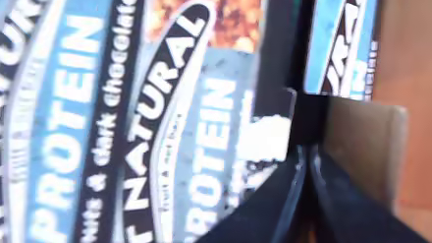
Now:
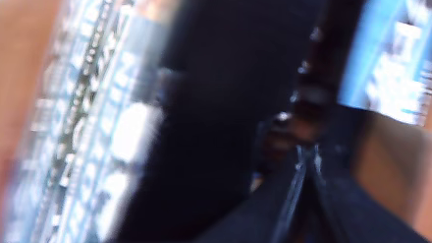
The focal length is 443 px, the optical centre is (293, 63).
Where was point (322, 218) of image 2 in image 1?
on the gripper
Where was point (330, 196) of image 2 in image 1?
on the gripper
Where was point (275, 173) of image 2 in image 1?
on the gripper
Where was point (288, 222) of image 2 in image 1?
on the gripper
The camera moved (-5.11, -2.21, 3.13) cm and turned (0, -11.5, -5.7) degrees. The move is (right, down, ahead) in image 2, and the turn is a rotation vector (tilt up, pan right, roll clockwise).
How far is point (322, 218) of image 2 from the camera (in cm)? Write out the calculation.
In image 1: it moves with the camera, so can't triangulate
Depth ~ 10.0 cm
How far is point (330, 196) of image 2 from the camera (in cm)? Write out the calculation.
In image 1: it moves with the camera, so can't triangulate
Depth ~ 9.8 cm
